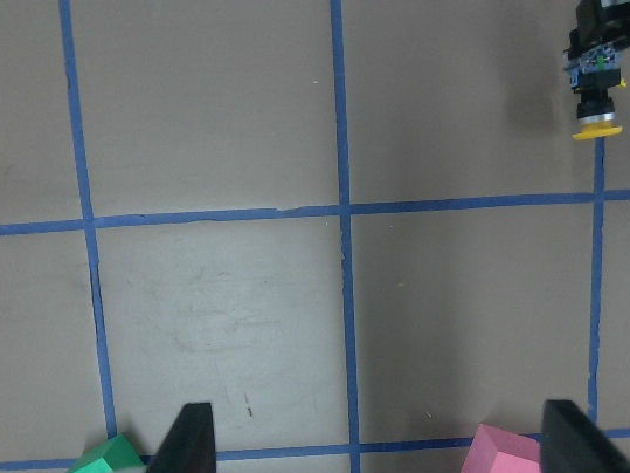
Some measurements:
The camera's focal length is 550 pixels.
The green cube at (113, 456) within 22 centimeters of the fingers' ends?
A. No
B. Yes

A

